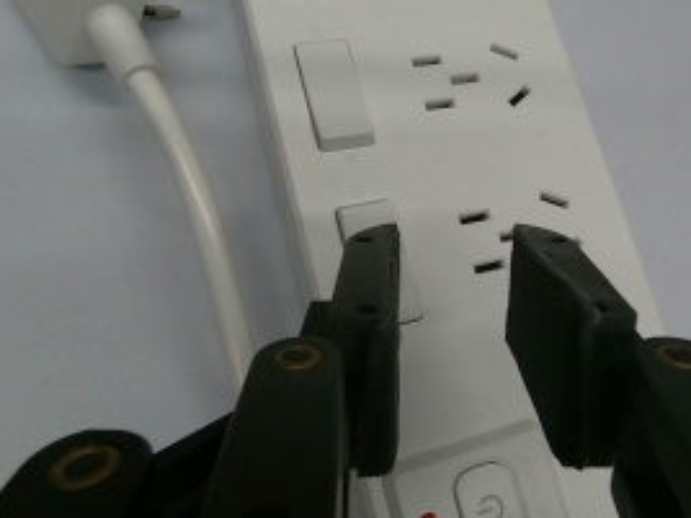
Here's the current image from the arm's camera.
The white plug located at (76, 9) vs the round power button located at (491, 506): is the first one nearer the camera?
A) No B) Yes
A
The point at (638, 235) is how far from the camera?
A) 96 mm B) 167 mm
B
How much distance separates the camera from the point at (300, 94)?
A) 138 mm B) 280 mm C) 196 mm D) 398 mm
A
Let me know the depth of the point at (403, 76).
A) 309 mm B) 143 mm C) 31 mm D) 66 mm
B
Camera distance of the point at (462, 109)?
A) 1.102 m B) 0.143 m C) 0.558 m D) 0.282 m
B
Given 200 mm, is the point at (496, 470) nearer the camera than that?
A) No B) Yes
B
